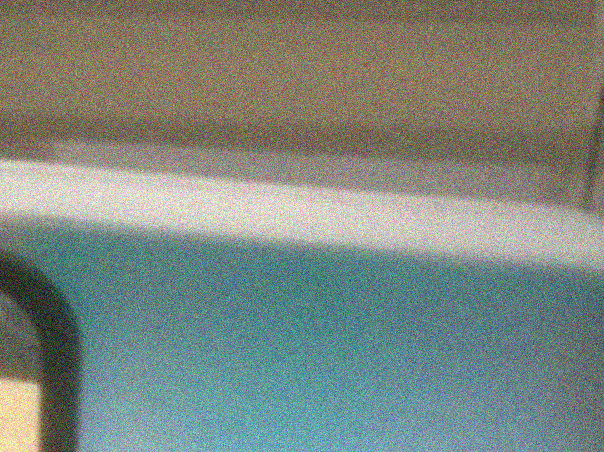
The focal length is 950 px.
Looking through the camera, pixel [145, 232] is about 3 inches away.
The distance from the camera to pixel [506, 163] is 64 inches.
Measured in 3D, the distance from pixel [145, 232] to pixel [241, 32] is 60 inches.
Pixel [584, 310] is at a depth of 3 inches.
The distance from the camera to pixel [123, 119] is 65 inches.
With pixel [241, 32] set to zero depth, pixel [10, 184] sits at -59 inches.
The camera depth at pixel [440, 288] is 3 inches.
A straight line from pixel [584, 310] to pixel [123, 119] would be 64 inches long.
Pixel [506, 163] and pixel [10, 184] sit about 62 inches from each other.
